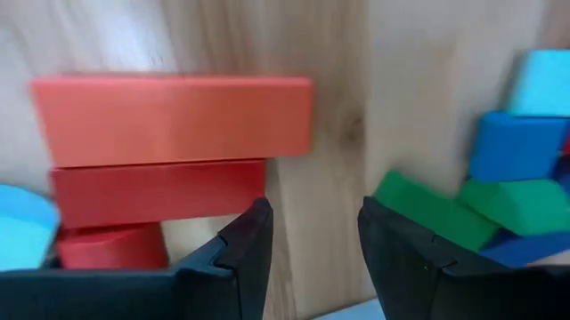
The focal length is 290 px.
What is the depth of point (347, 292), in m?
0.177
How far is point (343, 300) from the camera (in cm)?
17.8
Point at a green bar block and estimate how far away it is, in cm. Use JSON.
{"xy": [424, 205], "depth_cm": 14.4}
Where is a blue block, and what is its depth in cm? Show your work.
Position in the image: (519, 141)
Edge pixels: (514, 180), (521, 117)
Apparent size = sqrt((521 - 514)**2 + (180 - 117)**2) = 63 px
Real size ~ 3.0 cm
Depth = focal length * real size / apparent size = 290 * 3.0 / 63 = 13.8 cm
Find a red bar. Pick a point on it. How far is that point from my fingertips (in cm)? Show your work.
Where the fingertips would meet: at (314, 213), depth ~ 11.0 cm
Red bar: at (108, 196), depth ~ 10.1 cm
Forward = object depth - fingertip depth = 10.1 - 11.0 = -0.9 cm
Right of the fingertips ~ -7.4 cm
Down from the fingertips ~ -0.7 cm
Total distance = sqrt(forward**2 + right**2 + down**2) = sqrt((-0.9)**2 + (-7.4)**2 + (-0.7)**2) = 7.5 cm
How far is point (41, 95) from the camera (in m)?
0.084
